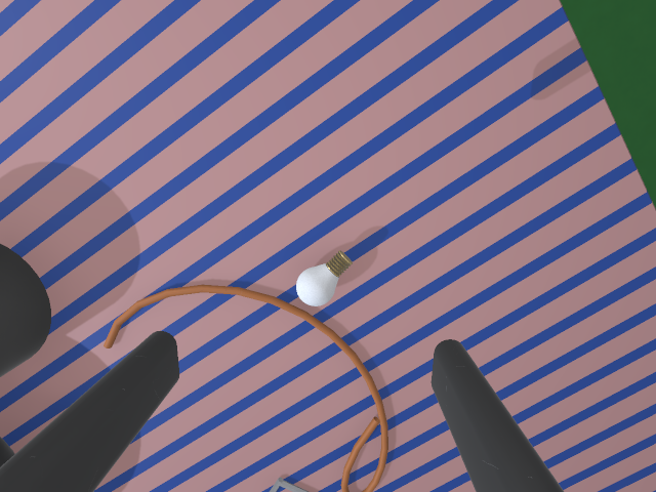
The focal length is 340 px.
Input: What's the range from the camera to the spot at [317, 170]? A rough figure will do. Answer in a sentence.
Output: The picture puts the spot at [317, 170] at a depth of 21 centimeters.
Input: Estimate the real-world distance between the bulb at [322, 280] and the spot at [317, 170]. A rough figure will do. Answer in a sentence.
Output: Measured in 3D, the distance from the bulb at [322, 280] to the spot at [317, 170] is 7 centimeters.
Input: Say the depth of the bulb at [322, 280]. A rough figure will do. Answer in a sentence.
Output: The distance between the lens and the bulb at [322, 280] is 20 centimeters.
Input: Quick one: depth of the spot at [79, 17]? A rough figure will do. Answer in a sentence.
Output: From the lens, the spot at [79, 17] is about 19 centimeters away.
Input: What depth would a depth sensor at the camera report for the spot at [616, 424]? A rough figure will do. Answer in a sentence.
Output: In camera coordinates, the spot at [616, 424] has a depth of 25 centimeters.
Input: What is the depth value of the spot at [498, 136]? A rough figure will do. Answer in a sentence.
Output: Along the camera's viewing axis, the spot at [498, 136] is 20 centimeters out.
